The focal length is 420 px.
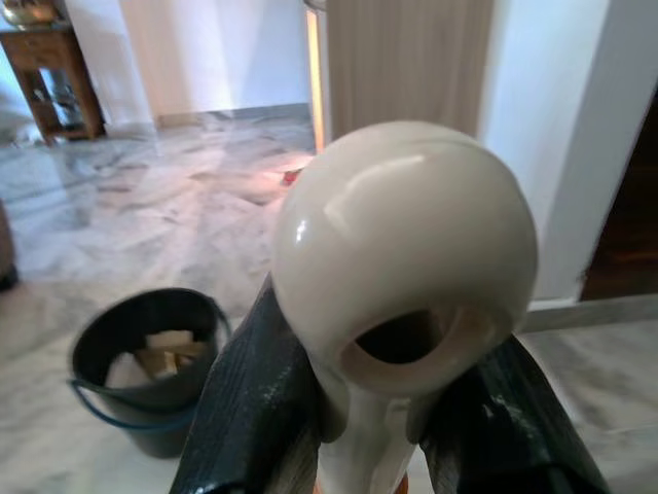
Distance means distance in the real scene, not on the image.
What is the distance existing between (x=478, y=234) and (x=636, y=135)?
3.520 feet

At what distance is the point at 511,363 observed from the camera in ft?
0.208

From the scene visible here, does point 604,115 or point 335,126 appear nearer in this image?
point 604,115

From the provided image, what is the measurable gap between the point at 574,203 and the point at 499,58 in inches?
17.86

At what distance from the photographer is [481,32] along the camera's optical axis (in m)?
1.135

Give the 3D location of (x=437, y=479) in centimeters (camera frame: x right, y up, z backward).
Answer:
(1.8, -3.8, -7.0)

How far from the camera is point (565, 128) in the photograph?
35.56 inches

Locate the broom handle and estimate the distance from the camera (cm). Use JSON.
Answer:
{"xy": [406, 248], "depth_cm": 5.6}

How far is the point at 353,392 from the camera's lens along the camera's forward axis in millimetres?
61

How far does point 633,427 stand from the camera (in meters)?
0.896

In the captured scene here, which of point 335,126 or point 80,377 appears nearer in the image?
point 80,377

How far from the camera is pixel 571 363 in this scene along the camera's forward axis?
3.432 ft

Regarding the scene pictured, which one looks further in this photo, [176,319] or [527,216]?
[176,319]

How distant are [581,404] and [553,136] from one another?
0.610 metres

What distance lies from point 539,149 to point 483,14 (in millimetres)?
416

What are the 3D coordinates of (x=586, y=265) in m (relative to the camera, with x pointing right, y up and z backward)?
(0.639, -0.042, -1.051)

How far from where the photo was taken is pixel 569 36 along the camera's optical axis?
0.872m

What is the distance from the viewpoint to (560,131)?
917mm
